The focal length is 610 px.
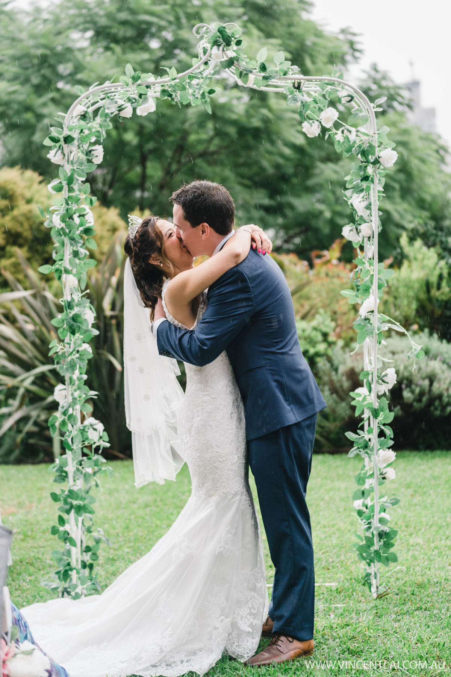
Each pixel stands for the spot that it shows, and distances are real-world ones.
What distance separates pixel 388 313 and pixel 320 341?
1.00 m

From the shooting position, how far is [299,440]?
2.65 m

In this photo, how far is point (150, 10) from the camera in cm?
1185

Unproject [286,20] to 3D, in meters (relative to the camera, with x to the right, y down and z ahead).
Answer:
(1.32, -6.83, 13.11)

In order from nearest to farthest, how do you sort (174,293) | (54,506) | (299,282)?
(174,293), (54,506), (299,282)

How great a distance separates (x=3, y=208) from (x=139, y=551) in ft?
20.4

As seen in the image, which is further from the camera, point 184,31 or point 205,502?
point 184,31

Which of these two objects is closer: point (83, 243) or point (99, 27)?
point (83, 243)

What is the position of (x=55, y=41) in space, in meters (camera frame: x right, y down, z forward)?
(-3.25, -5.69, 11.67)

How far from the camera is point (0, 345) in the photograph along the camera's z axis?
275 inches

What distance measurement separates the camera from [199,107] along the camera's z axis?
36.9ft

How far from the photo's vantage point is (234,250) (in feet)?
8.27

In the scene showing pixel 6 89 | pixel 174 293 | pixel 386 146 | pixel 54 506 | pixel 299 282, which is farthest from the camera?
pixel 6 89

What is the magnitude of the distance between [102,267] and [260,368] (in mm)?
4727

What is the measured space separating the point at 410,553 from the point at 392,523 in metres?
0.61

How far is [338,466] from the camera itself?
6.33m

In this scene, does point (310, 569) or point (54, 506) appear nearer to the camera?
point (310, 569)

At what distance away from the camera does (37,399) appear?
7.12 meters

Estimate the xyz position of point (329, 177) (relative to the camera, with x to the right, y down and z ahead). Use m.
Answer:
(2.03, -3.15, 11.92)

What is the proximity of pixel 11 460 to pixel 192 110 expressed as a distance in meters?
7.30

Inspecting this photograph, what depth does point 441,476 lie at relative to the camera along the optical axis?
5.72 meters

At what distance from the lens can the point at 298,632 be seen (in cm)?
267

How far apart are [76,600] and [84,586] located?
14 centimetres
